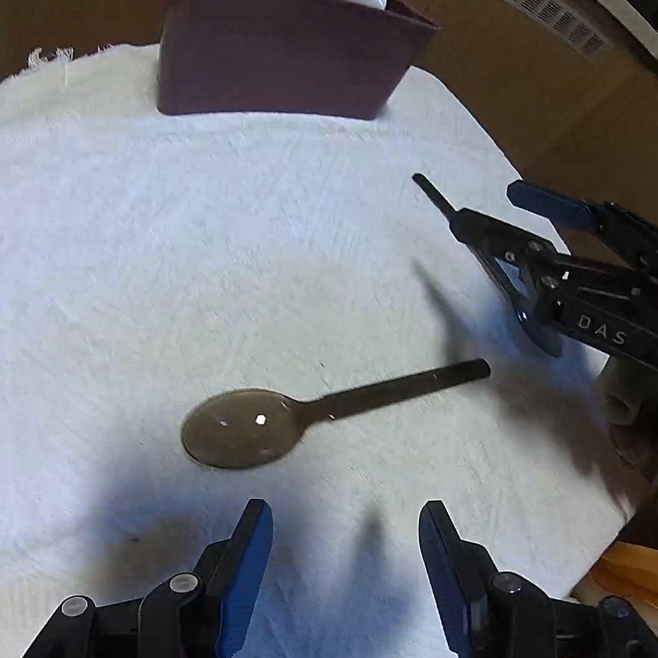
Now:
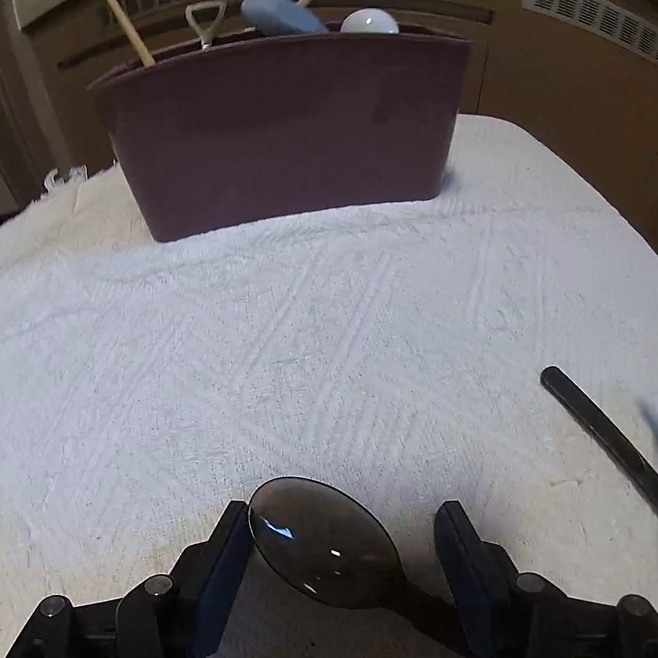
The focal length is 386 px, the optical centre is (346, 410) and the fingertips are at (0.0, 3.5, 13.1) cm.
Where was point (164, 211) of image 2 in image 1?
[182, 90]
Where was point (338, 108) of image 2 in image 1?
[334, 49]
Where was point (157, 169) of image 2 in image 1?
[190, 55]
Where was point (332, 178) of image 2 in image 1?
[311, 93]
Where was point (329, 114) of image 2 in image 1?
[327, 52]
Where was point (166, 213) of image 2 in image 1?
[183, 92]
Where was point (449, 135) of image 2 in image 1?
[398, 81]
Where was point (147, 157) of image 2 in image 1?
[186, 44]
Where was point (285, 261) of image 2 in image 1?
[275, 142]
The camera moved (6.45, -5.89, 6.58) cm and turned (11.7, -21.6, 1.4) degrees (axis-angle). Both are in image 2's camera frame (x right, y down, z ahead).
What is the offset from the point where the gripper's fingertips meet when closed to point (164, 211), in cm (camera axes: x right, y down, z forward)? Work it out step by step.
In image 1: (182, 90)
Lens distortion: too large to triangulate
Estimated depth: about 17.1 cm
Right of the camera: about -9.9 cm
Down from the camera: about -10.8 cm
Offset = (right, down, depth) - fingertips = (-9.9, -10.8, 17.1) - (0.0, 3.5, 13.1) = (-9.9, -14.3, 4.0) cm
Between the fingers? no
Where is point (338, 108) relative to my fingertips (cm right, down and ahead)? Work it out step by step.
In image 1: (334, 49)
Lens distortion: too large to triangulate
Estimated depth: about 14.2 cm
Right of the camera: about -0.4 cm
Down from the camera: about -14.4 cm
Offset = (right, down, depth) - fingertips = (-0.4, -14.4, 14.2) - (0.0, 3.5, 13.1) = (-0.4, -17.9, 1.1) cm
Between the fingers? no
